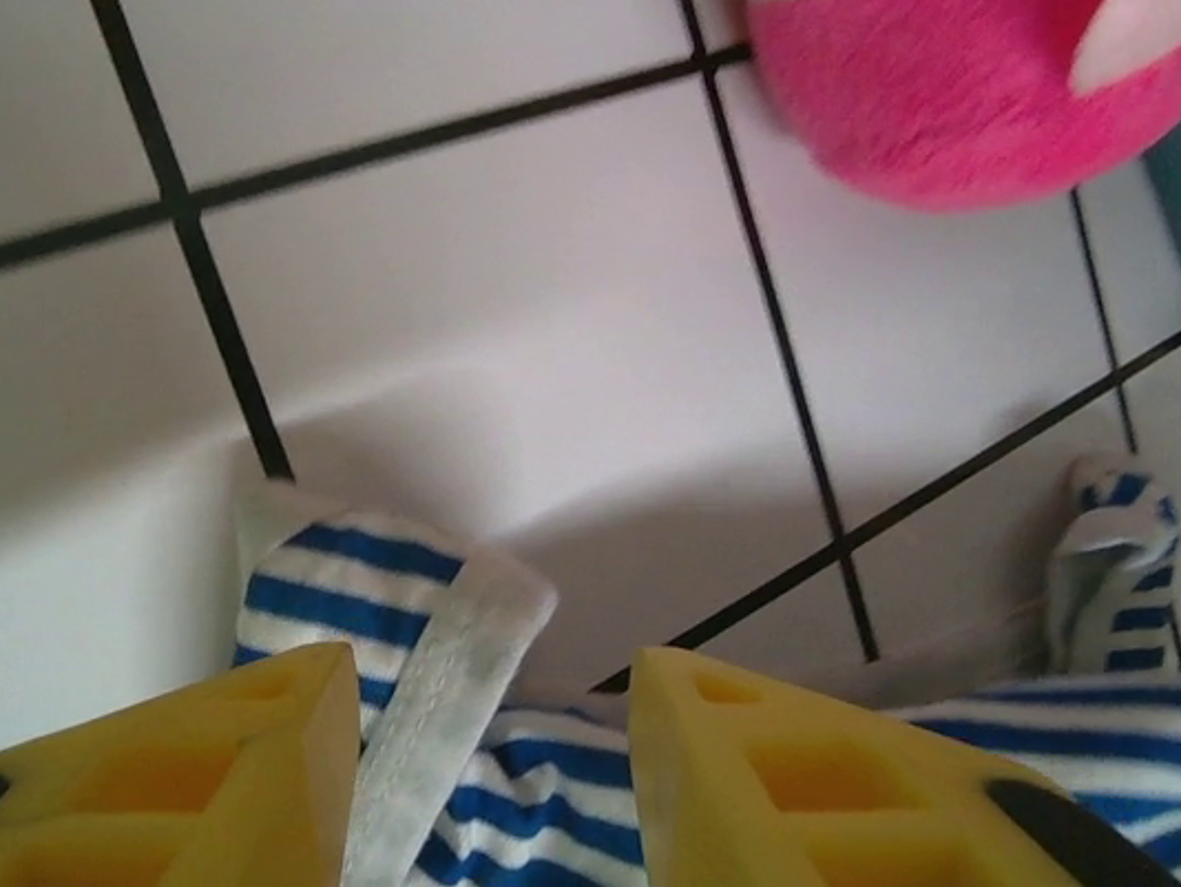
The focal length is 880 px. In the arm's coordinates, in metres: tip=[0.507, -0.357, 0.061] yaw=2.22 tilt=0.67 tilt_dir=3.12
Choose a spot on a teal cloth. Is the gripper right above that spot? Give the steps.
Teal cloth: pixel (1175, 189)
Going straight down, the gripper lands at: (394, 626)
Gap right in the picture ≈ 0.212 m
Gap up in the picture ≈ 0.086 m
Picture right, in the arm's axes = (cos(yaw), sin(yaw)) = (cos(2.22), sin(2.22)) = (-0.605, 0.797)
Picture up, in the arm's axes = (-sin(yaw), cos(yaw)) = (-0.797, -0.605)
Move = gap right × picture right + gap up × picture up = 0.212 × (-0.605, 0.797) + 0.086 × (-0.797, -0.605) = (-0.197, 0.117) m
Goal = tip + move = (0.507, -0.357) + (-0.197, 0.117) = (0.310, -0.240) m
Distance to move = √((-0.197)² + 0.117²) = 0.229 m
Lined up (within 0.02 m)? 0.229 ≥ 0.02, so no
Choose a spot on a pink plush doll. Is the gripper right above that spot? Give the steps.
Pink plush doll: pixel (967, 1)
Going straight down, the gripper lands at: (394, 626)
Gap right in the picture ≈ 0.064 m
Gap up in the picture ≈ 0.084 m
Picture right, in the arm's axes = (cos(yaw), sin(yaw)) = (cos(2.22), sin(2.22)) = (-0.605, 0.797)
Picture up, in the arm's axes = (-sin(yaw), cos(yaw)) = (-0.797, -0.605)
Move = gap right × picture right + gap up × picture up = 0.064 × (-0.605, 0.797) + 0.084 × (-0.797, -0.605) = (-0.106, 0.000) m
Goal = tip + move = (0.507, -0.357) + (-0.106, 0.000) = (0.401, -0.357) m
Distance to move = √((-0.106)² + 0.000²) = 0.106 m
Lined up (within 0.02 m)? 0.106 ≥ 0.02, so no
